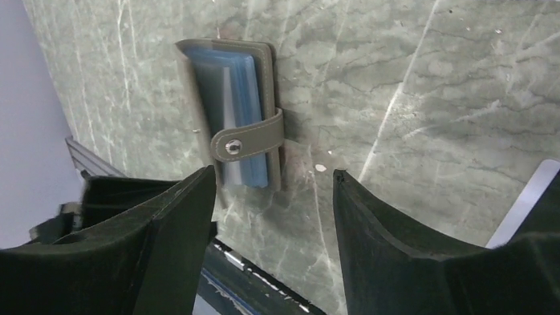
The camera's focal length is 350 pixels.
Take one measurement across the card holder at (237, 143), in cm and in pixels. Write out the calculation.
Actual span ≈ 5.5 cm
Edges: (194, 121), (275, 107)
Apparent span = √((275 − 194)² + (121 − 107)²) = 82 px
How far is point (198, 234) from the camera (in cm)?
12.1
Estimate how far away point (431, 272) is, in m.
0.05
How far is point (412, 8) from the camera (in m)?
0.15
